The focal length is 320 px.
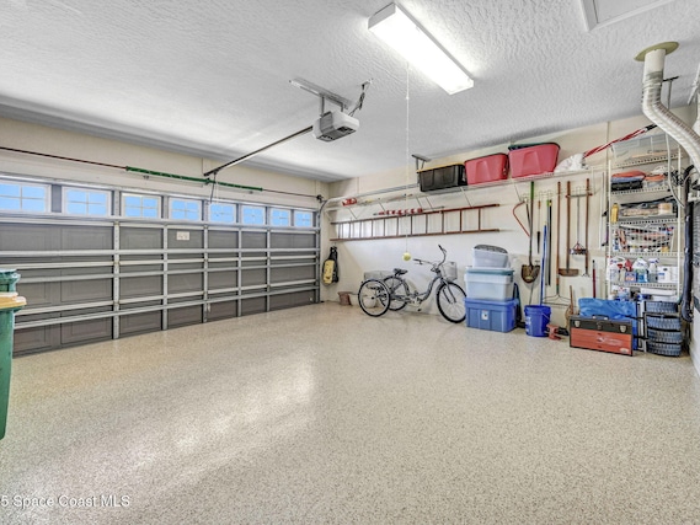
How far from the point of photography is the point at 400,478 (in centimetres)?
154

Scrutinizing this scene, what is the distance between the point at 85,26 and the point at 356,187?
16.3ft

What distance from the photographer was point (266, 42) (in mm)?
2443

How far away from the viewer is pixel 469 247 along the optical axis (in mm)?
5240

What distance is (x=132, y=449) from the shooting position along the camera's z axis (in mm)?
1848

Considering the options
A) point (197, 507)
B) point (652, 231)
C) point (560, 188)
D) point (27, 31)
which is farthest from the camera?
point (560, 188)

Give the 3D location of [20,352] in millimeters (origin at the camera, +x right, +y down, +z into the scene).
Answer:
(-3795, 1035, 3769)

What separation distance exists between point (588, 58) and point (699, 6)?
2.13 ft

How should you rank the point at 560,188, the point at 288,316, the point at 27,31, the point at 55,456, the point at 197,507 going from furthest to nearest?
the point at 288,316 → the point at 560,188 → the point at 27,31 → the point at 55,456 → the point at 197,507

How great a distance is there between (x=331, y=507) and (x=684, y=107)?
16.9 ft

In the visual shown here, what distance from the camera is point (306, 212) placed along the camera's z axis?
7.12 metres

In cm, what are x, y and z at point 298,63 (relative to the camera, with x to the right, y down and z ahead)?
(-43, -169, 271)

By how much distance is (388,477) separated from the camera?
1.55 meters

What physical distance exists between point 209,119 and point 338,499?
407 centimetres

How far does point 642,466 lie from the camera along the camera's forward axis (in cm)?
160

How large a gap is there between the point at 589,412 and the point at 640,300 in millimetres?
2238

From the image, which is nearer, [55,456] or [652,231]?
[55,456]

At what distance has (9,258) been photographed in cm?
370

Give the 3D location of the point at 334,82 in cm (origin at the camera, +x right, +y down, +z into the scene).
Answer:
(-14, -170, 302)

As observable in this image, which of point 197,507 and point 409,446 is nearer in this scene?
point 197,507

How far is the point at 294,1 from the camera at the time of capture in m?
2.03

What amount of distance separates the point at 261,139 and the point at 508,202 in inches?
148
